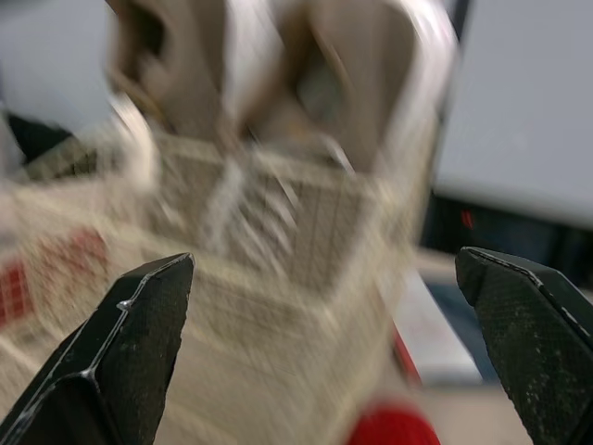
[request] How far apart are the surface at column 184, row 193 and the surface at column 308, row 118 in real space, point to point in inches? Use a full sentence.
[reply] The distance separating the surface at column 184, row 193 and the surface at column 308, row 118 is roughly 4.0in.
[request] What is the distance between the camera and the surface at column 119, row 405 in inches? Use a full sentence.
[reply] Judging by eye, the surface at column 119, row 405 is 2.4in from the camera.
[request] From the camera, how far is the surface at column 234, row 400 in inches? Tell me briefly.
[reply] The depth of the surface at column 234, row 400 is 11.1in.
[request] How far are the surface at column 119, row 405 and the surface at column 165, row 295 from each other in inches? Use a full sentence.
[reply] The direct distance between the surface at column 119, row 405 and the surface at column 165, row 295 works out to 1.0in.
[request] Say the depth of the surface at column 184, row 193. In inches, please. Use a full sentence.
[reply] The surface at column 184, row 193 appears at a camera distance of 9.9in.
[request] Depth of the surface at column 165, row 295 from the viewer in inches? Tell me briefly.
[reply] The depth of the surface at column 165, row 295 is 3.2in.
